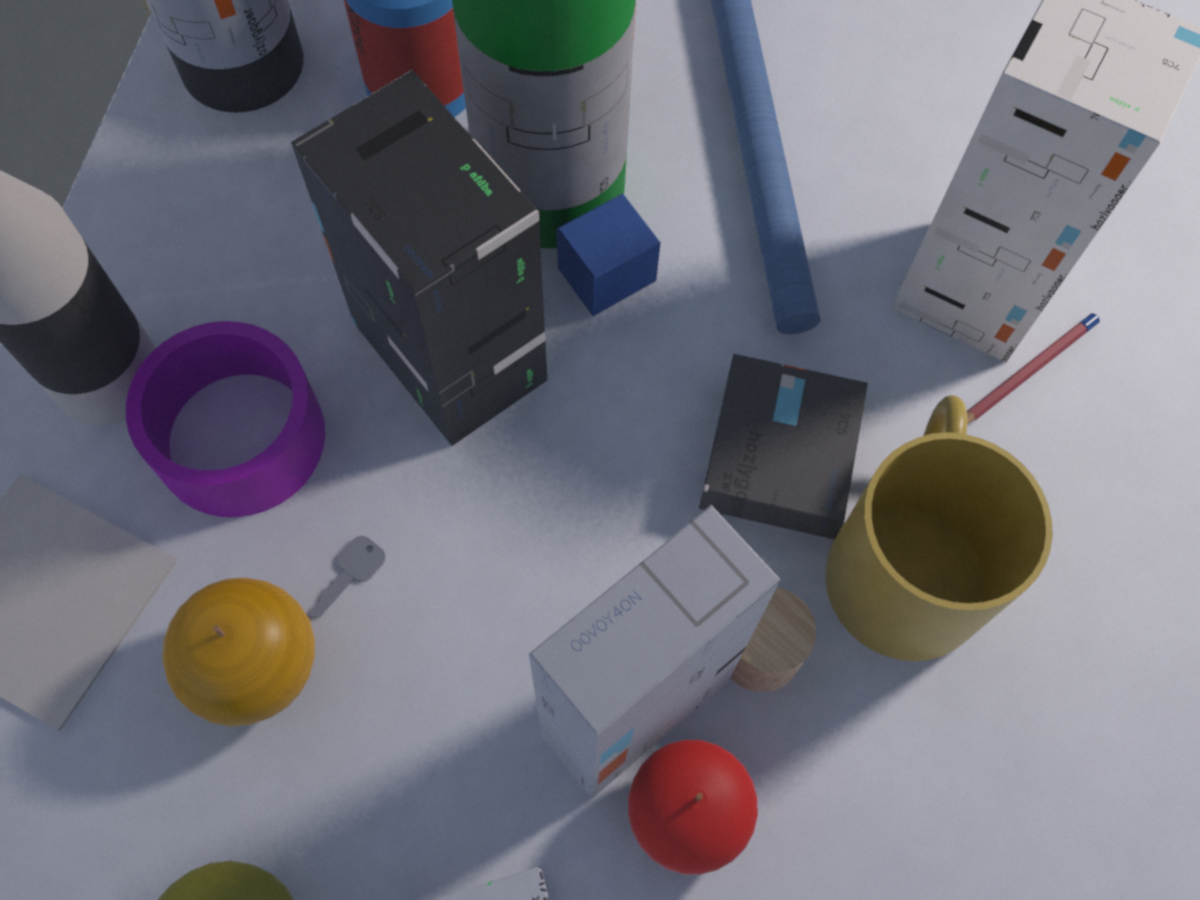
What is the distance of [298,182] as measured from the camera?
74.1cm

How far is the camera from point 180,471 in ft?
2.026

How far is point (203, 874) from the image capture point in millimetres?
542

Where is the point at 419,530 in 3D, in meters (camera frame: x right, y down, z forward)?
(-0.095, 0.042, 0.658)

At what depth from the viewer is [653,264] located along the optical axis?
69.7cm

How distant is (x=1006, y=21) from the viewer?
79.5 centimetres

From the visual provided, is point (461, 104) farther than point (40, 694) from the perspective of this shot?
Yes

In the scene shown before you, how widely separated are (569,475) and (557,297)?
10.9 centimetres

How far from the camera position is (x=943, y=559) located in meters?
0.652

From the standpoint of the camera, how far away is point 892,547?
0.654m

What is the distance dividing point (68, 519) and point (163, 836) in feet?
0.569

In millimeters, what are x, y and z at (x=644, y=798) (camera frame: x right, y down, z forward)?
(20, 157, 562)

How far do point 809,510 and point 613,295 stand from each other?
16.6cm

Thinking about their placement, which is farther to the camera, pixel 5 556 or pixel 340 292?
pixel 340 292

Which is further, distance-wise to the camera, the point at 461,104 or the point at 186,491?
the point at 461,104

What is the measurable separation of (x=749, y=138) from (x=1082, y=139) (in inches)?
9.22

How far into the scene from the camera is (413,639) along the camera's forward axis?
0.636 meters
